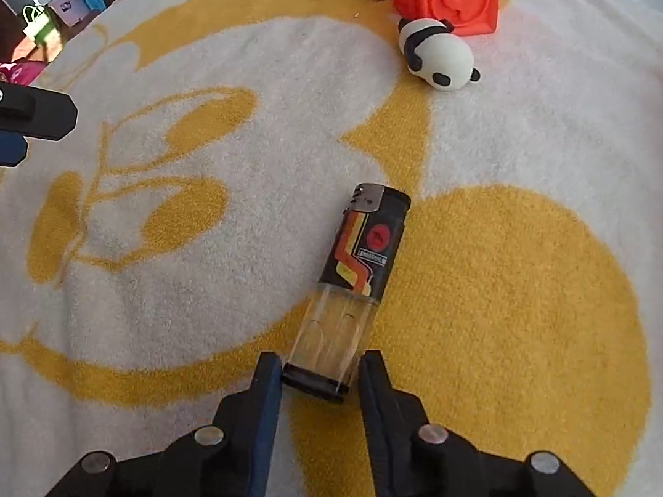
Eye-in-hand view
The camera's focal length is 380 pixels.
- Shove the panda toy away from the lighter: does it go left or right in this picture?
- Right
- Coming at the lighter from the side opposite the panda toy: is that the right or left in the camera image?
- Left
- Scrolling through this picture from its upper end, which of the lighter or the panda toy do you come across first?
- The panda toy
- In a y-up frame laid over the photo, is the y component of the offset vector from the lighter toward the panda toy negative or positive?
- Positive
